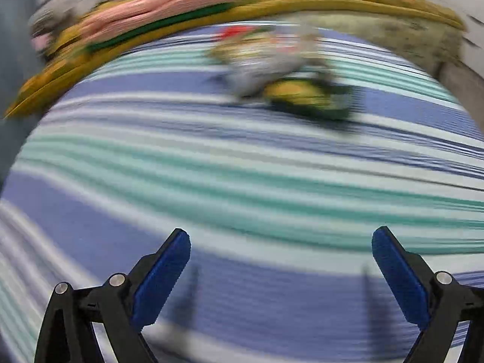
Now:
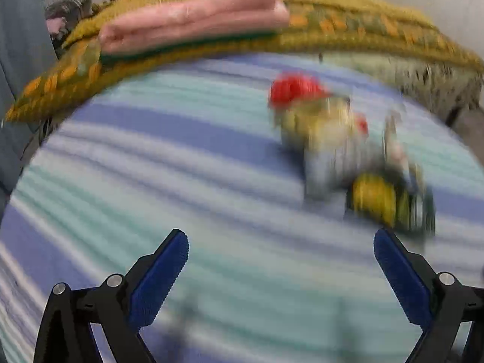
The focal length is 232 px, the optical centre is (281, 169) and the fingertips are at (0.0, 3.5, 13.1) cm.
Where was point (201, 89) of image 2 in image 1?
[163, 55]
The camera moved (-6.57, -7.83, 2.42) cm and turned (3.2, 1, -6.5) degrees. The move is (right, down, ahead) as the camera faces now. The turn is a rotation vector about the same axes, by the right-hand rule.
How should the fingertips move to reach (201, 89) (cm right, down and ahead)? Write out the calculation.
Match in image 1: (163, 55)
Lens distortion: too large to triangulate
Depth by eye ~ 29.2 cm
Right of the camera ~ -11.1 cm
Down from the camera ~ -11.0 cm
From the fingertips = (right, down, depth) - fingertips = (-11.1, -11.0, 29.2) - (0.0, 3.5, 13.1) = (-11.1, -14.5, 16.1) cm
Between the fingers? no
